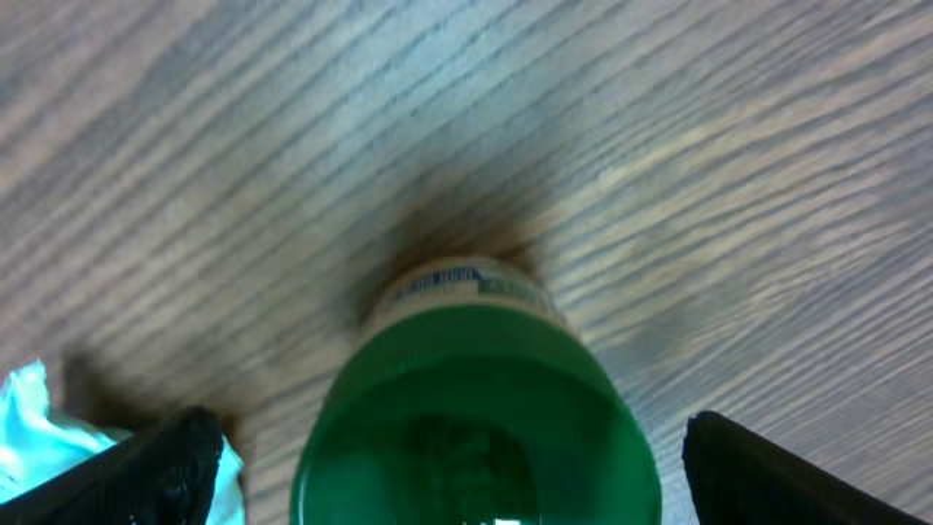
Question: What's the distance from the claw tips to the green-lidded jar (centimeters)?
Answer: 2 cm

